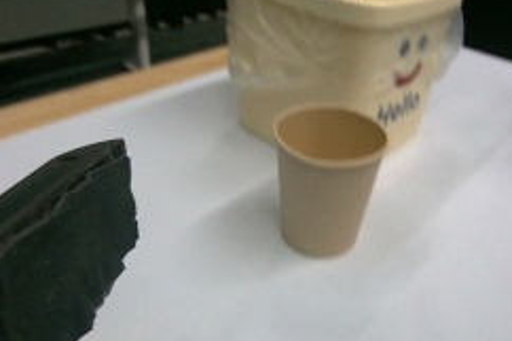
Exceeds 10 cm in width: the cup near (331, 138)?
no
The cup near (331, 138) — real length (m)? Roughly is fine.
Probably 0.10 m.
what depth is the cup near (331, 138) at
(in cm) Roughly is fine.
It's roughly 33 cm from the lens.
